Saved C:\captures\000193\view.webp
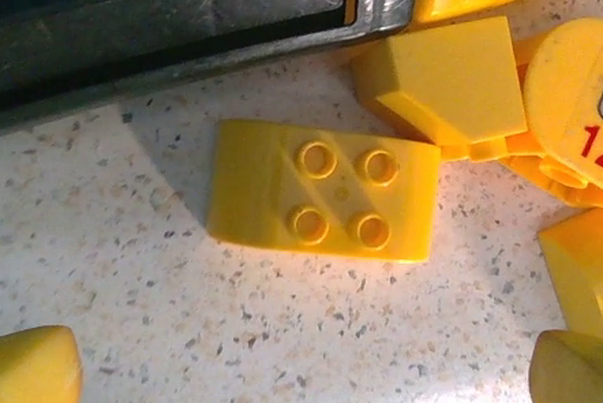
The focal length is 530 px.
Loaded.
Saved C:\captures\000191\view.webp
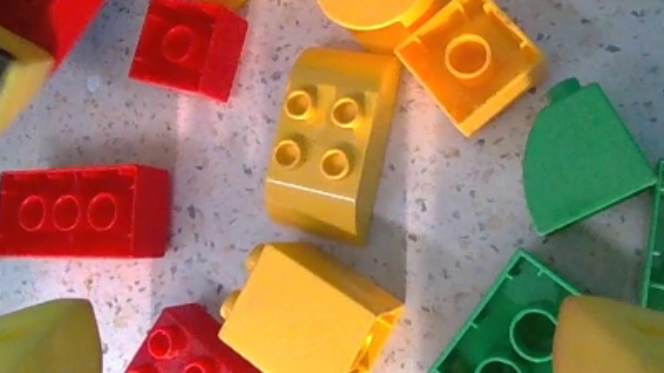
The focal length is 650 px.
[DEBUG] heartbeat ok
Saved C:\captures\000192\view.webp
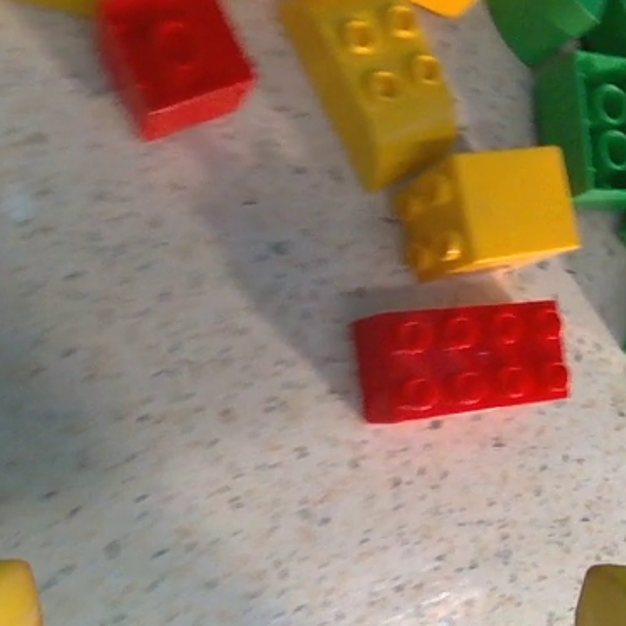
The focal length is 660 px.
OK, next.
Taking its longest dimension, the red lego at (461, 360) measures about 2.6in.
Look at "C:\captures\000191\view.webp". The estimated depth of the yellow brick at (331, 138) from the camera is 8.0in.
